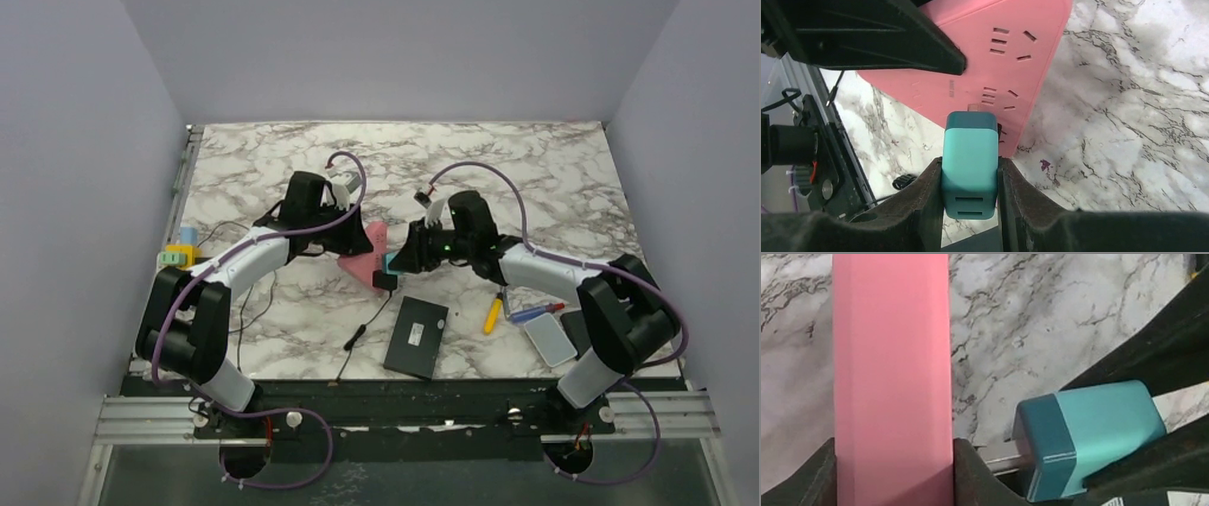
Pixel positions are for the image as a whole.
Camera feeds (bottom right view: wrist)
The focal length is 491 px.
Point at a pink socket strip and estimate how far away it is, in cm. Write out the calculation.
Location: (892, 357)
Edge pixels: (836, 457), (952, 455)
Span in the image = √((952 - 836)² + (457 - 455)²) = 116 px
True span ≈ 2.9 cm
Distance from the camera = focal length · true span / span in the image = 491 · 2.9 / 116 = 12.3 cm
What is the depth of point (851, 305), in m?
0.122
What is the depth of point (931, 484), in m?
0.121
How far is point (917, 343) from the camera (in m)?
0.122
